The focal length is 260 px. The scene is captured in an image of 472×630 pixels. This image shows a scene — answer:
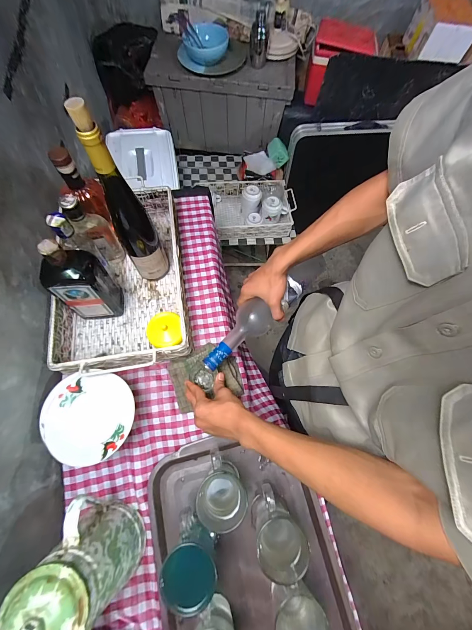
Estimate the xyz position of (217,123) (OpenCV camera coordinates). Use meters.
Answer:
(-0.081, -0.837, 1.154)

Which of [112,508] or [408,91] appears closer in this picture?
[112,508]

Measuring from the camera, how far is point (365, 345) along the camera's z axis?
12.39 inches

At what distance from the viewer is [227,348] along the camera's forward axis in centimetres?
49.6

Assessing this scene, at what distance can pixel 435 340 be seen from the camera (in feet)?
0.823

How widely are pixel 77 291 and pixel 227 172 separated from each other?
1.016 meters

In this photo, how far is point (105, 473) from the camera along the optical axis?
50.2 centimetres

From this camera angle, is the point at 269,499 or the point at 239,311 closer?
the point at 269,499

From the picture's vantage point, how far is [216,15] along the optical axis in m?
1.036

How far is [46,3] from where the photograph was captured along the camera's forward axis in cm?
68.7

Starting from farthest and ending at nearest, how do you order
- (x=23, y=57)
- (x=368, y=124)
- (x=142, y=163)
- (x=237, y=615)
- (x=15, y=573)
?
(x=368, y=124) > (x=142, y=163) > (x=23, y=57) > (x=237, y=615) > (x=15, y=573)

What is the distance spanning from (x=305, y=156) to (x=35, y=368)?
1209 millimetres

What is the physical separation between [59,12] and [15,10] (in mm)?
322

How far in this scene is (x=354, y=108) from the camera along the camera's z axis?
1.068 metres

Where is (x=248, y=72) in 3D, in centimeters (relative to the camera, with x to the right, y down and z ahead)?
(4.9, -97.0, 105.3)

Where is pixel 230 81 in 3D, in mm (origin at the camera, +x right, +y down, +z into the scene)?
(-21, -897, 1012)

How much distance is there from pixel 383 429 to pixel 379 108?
4.247 ft

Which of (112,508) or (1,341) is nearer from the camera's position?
(1,341)

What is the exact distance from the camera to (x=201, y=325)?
591 mm

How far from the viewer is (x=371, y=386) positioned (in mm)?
325

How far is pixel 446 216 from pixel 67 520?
570mm

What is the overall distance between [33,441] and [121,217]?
417mm

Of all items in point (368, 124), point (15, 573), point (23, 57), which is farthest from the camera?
point (368, 124)
